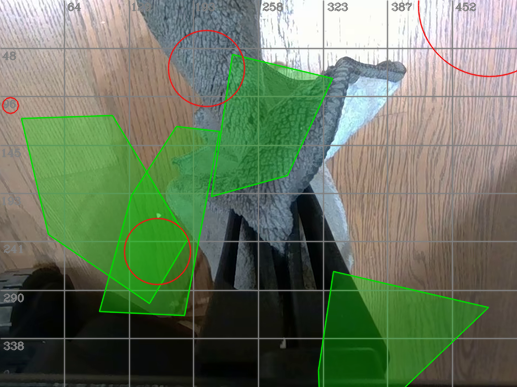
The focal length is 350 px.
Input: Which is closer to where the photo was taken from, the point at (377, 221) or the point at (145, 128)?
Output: The point at (145, 128)
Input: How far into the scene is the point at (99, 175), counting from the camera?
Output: 466 mm
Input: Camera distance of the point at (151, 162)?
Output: 459 mm
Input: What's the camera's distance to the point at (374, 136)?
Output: 452 mm
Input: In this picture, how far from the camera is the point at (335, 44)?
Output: 405 mm
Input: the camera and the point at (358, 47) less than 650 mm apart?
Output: Yes
